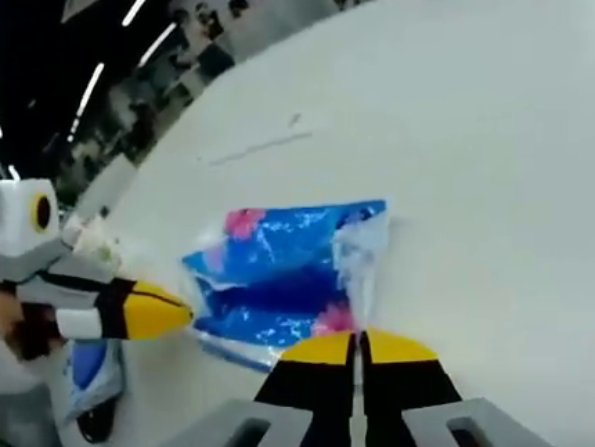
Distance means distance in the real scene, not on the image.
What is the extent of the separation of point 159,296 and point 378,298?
14.7 centimetres

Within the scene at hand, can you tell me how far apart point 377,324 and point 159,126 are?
195.64 inches

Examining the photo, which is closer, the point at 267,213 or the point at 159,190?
the point at 267,213

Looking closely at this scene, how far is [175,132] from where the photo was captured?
2.565ft

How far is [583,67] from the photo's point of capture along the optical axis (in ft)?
0.398

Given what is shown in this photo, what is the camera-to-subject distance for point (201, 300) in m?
0.202

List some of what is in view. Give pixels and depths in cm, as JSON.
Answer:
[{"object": "package", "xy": [273, 270], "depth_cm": 17.8}]

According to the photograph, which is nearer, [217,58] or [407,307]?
[407,307]

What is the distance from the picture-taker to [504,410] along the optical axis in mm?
75

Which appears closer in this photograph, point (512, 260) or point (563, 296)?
point (563, 296)

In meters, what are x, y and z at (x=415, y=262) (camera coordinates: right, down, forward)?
(0.059, 0.020, 0.139)

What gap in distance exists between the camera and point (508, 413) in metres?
0.073

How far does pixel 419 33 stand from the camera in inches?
11.86

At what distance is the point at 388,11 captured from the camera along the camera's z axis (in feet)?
1.459

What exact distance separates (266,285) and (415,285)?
8.9cm

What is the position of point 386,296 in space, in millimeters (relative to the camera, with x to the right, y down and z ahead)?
(43, 37, 139)

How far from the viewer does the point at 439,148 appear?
0.563ft

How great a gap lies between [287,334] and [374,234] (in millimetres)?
76
